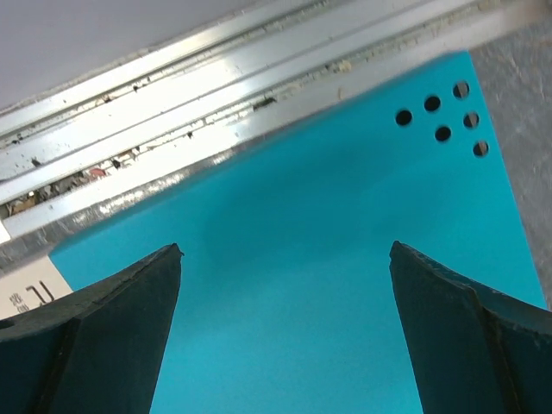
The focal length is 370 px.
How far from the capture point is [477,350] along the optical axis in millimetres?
81

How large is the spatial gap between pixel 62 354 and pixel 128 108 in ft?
0.531

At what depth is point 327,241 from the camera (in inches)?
7.17

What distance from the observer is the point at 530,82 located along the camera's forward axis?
0.617ft

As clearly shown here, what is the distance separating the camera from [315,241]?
18.2cm

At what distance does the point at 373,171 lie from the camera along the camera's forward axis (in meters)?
0.174

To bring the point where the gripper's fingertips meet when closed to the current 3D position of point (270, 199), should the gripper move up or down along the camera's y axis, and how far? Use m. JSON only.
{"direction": "up", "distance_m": 0.022}

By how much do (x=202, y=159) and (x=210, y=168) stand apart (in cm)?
1.8

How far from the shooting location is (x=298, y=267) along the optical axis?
0.186m

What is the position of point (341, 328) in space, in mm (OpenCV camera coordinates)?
(35, 64, 196)

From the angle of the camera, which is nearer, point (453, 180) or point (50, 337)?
point (50, 337)

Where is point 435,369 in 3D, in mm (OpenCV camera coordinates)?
(46, 47, 104)

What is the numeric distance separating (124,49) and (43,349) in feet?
0.606

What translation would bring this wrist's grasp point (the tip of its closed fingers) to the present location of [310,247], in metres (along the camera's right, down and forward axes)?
(0.013, 0.001, 0.034)

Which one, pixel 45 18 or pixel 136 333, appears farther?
pixel 45 18

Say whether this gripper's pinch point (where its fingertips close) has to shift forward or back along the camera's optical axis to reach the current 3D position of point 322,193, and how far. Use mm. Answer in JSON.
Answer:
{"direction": "forward", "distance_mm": 26}

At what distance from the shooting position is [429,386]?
4.32 inches

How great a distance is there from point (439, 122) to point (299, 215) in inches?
3.07

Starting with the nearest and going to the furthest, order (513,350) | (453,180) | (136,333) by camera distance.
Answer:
(513,350) < (136,333) < (453,180)

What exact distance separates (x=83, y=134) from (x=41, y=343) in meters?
0.169

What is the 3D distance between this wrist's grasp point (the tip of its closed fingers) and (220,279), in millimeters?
49

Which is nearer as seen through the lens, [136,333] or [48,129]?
[136,333]

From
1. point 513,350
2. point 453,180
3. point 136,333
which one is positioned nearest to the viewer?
point 513,350

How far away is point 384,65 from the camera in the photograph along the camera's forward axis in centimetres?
18.8

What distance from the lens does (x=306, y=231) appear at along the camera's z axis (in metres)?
0.180

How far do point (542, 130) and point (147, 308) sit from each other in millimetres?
210

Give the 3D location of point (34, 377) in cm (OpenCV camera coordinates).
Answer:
(-4.1, 2.9, 6.5)
